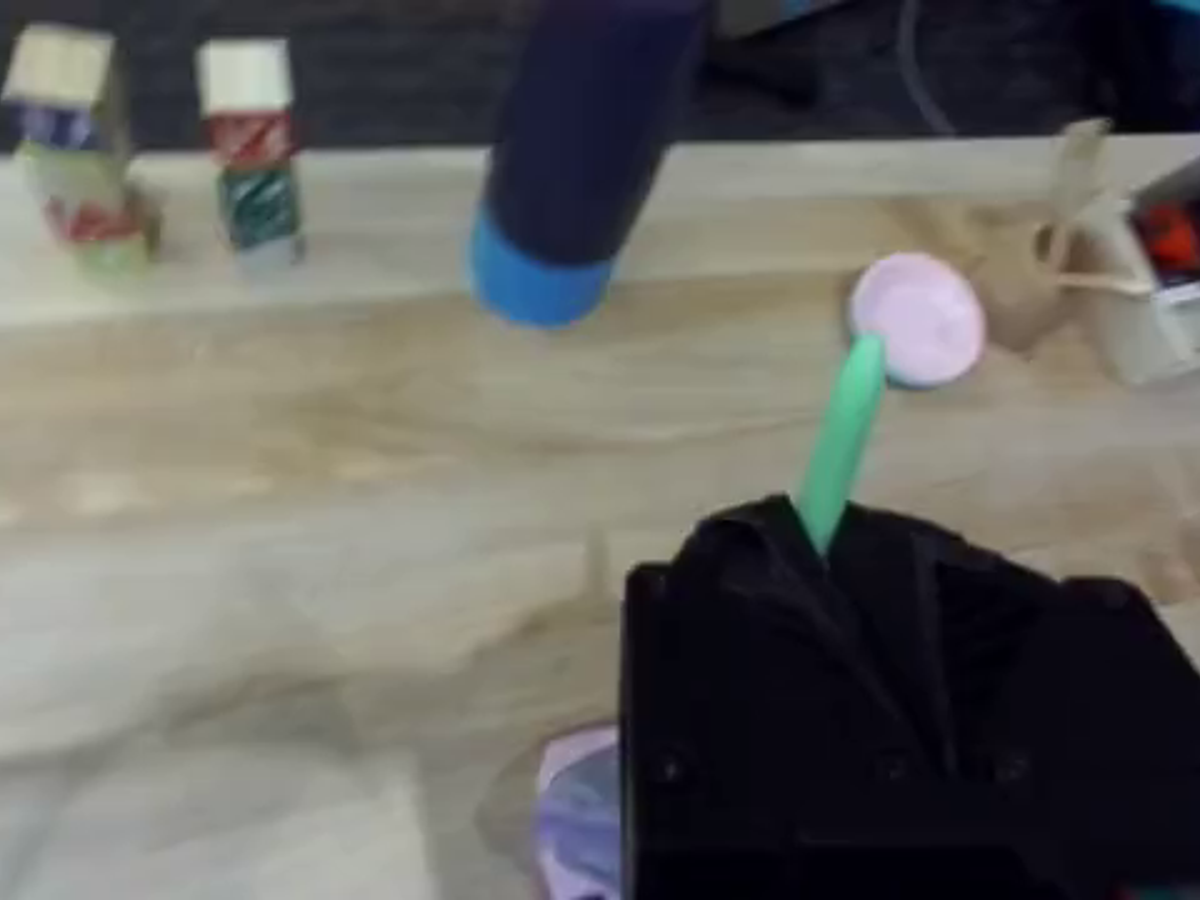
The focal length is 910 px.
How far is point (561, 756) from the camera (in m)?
0.401
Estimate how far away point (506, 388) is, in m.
0.458
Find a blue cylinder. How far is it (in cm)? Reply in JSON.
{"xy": [601, 86], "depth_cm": 32.9}
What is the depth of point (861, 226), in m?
0.549
